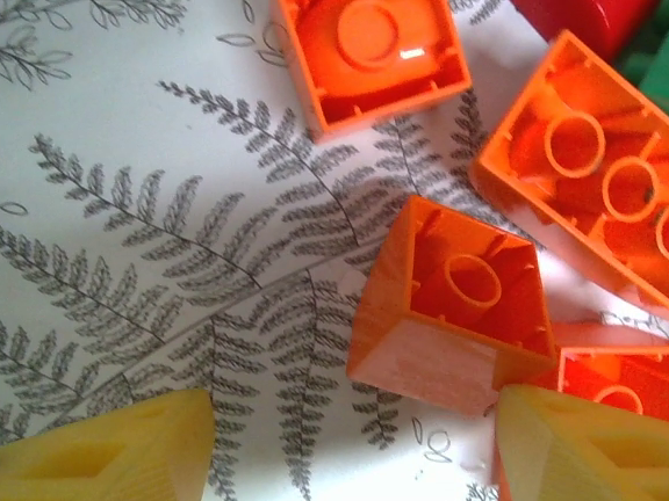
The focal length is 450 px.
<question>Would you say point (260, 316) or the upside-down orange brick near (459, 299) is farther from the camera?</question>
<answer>Point (260, 316) is further away.</answer>
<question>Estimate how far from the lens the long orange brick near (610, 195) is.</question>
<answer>I'd say 98 millimeters.</answer>
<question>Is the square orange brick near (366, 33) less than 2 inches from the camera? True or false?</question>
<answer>false</answer>
